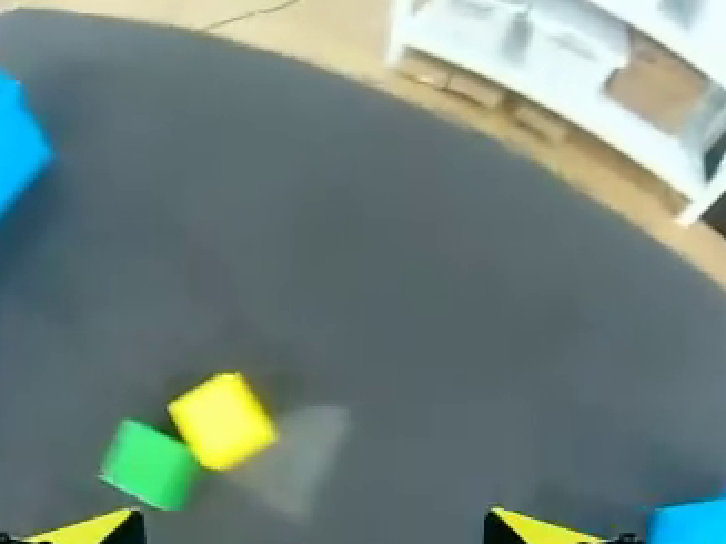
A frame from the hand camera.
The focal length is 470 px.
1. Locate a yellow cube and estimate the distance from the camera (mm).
<225, 422>, 177mm
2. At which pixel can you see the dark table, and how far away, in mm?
<493, 345>, 233mm
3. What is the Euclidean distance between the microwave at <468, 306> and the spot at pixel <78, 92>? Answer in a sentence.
I can't find the microwave in this picture.
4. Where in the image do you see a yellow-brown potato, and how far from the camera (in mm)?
The camera can't see the yellow-brown potato from here.
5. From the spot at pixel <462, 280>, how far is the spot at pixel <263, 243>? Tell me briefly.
Approximately 109mm.
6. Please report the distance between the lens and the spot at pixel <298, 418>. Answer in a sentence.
It's 207mm away.
